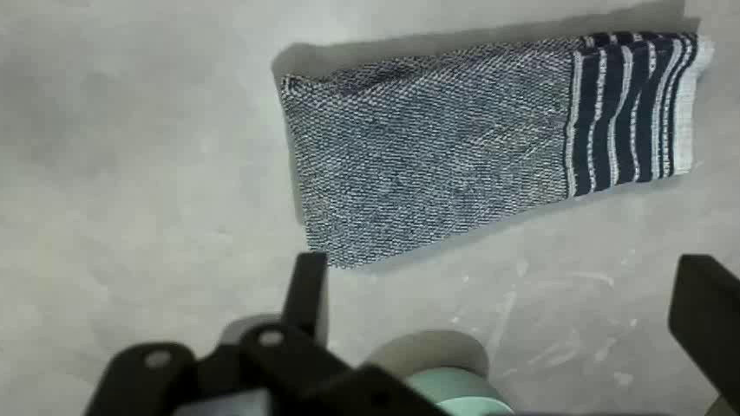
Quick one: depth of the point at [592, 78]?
approx. 476 mm
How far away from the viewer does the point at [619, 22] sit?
approx. 504 mm
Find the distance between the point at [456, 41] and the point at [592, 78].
approx. 106 mm
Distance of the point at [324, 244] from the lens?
approx. 496 mm
